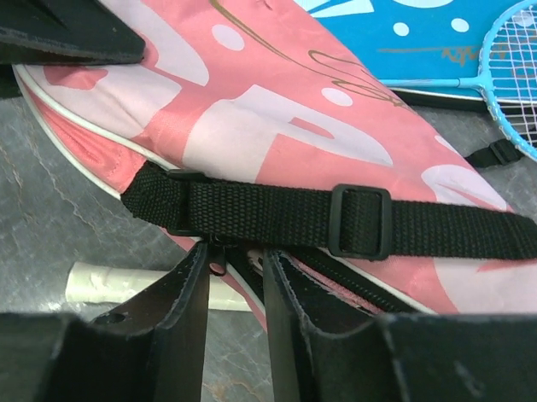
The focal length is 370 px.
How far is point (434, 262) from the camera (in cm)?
12.9
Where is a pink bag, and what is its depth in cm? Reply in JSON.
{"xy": [248, 104], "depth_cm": 15.5}
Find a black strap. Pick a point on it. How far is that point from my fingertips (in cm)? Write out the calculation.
Where the fingertips would meet: at (236, 247), depth ~ 15.0 cm
Black strap: at (349, 219), depth ~ 12.3 cm
Ahead = object depth - fingertip depth = 12.3 - 15.0 = -2.7 cm
Right of the fingertips ~ 3.8 cm
Down from the fingertips ~ -1.2 cm
Straight-line distance = sqrt(ahead**2 + right**2 + down**2) = sqrt((-2.7)**2 + 3.8**2 + (-1.2)**2) = 4.8 cm
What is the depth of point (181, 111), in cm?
13.5
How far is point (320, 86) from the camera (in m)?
0.192
